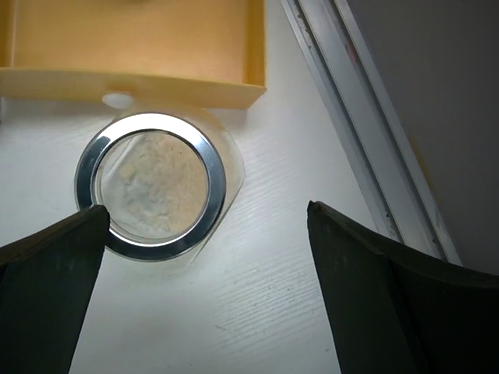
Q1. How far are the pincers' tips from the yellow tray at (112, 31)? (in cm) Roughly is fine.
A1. Close to 18 centimeters.

